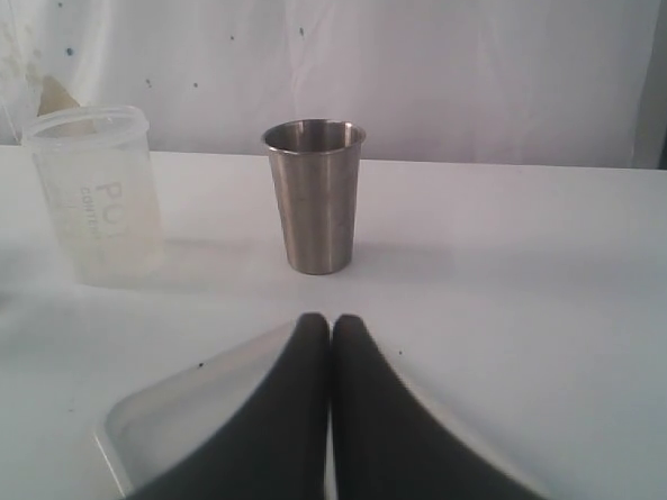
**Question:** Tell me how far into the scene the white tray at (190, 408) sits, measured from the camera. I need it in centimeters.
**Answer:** Roughly 37 cm.

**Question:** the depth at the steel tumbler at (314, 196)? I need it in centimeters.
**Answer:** Roughly 45 cm.

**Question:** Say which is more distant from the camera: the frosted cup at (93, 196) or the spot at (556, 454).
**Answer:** The frosted cup at (93, 196).

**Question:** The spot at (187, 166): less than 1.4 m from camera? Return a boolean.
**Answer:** True

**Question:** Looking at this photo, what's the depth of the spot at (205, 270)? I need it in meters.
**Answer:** Roughly 0.52 m.

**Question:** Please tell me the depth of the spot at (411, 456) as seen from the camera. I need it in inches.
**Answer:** Roughly 3 in.

